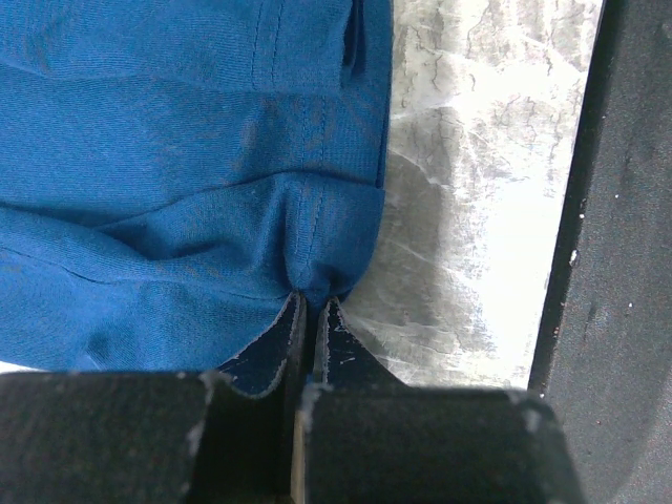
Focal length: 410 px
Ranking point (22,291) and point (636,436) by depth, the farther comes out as point (22,291).
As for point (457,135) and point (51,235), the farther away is point (51,235).
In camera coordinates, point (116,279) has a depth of 16.0 centimeters.
